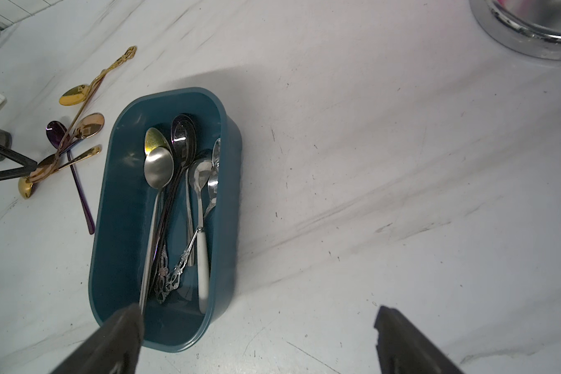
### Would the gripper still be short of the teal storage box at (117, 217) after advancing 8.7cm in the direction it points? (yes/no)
yes

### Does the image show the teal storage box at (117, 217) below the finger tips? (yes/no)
no

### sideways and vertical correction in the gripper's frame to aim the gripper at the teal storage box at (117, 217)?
17.2cm left, then 11.6cm down

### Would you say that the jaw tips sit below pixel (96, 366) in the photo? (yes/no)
no

